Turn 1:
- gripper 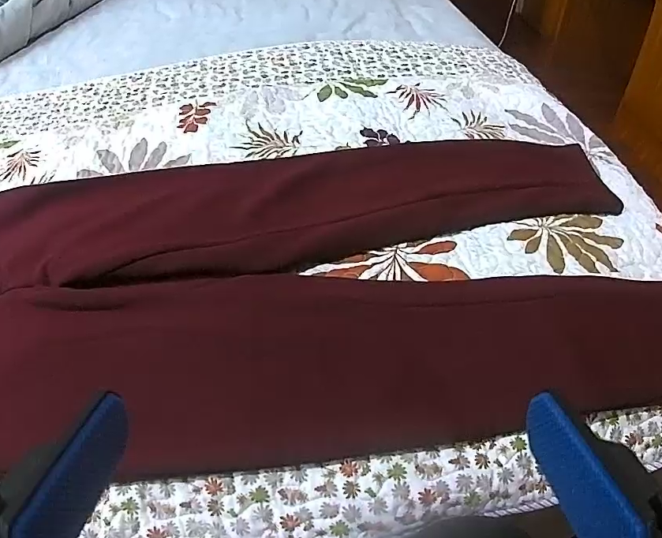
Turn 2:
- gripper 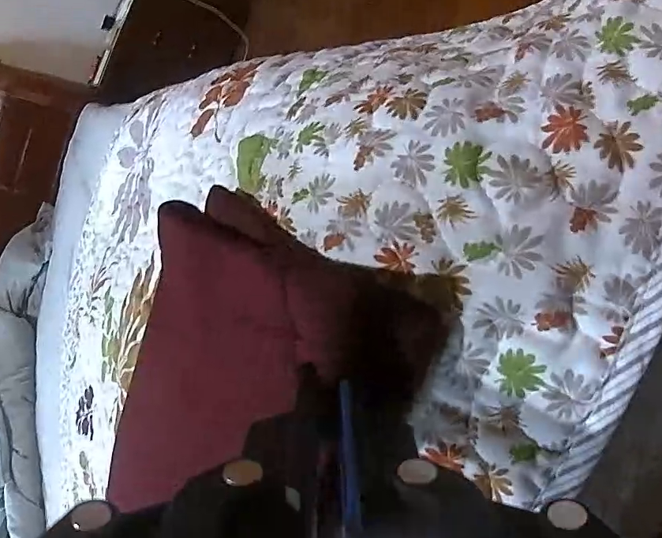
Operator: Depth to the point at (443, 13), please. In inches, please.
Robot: around 30.3 in
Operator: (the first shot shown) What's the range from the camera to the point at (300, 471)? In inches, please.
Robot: around 12.3 in
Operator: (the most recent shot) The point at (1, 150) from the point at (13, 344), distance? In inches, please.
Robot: around 30.5 in
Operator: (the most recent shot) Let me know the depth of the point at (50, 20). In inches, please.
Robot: around 58.2 in
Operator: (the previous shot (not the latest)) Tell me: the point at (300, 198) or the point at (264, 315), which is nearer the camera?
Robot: the point at (264, 315)
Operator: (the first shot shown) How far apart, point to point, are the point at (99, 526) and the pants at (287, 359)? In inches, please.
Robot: around 7.6 in
